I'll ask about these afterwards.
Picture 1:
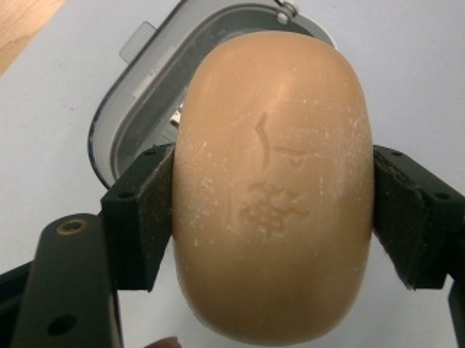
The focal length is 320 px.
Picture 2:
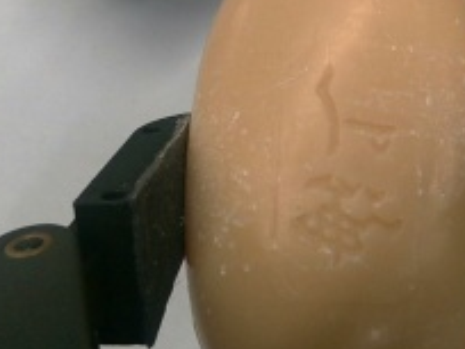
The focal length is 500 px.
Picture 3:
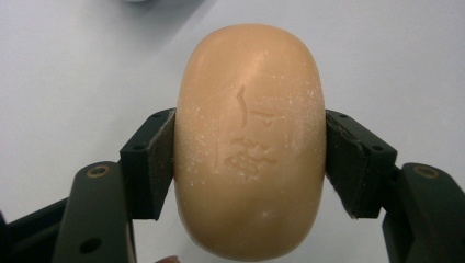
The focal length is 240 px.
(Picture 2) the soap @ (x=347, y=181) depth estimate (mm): 75
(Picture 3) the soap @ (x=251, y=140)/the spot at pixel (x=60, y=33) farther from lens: spot at pixel (x=60, y=33)
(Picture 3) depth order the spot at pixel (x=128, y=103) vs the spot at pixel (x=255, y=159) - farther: spot at pixel (x=128, y=103)
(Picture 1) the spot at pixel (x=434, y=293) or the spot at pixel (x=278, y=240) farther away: spot at pixel (x=434, y=293)
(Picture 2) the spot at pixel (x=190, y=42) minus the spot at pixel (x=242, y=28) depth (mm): 123
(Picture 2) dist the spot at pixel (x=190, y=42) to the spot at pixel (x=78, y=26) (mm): 50
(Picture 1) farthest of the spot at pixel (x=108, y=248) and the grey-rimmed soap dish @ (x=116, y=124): grey-rimmed soap dish @ (x=116, y=124)
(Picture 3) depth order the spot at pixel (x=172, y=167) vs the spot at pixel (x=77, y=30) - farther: spot at pixel (x=77, y=30)
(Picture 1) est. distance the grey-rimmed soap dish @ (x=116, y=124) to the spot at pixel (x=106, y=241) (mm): 101
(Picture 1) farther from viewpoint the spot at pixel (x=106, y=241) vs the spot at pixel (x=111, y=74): spot at pixel (x=111, y=74)
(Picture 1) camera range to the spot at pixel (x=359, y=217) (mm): 84
